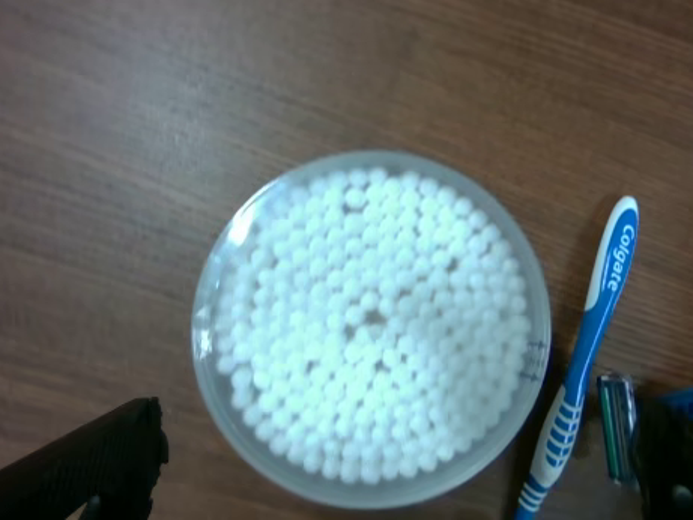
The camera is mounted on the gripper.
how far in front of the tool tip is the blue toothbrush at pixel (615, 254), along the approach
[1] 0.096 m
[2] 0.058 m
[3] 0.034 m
[1]
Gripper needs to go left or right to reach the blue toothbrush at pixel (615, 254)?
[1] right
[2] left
[1]
